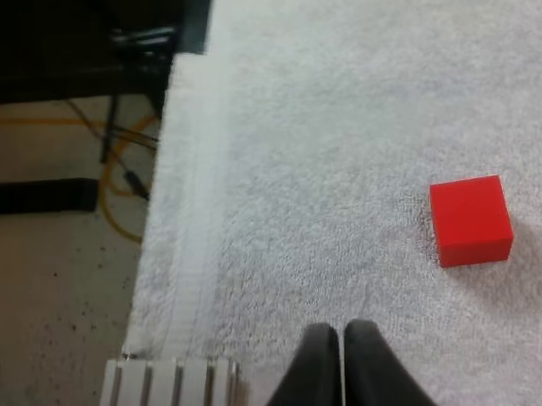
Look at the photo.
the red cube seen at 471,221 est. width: 0.039 m
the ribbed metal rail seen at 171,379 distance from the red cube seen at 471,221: 0.189 m
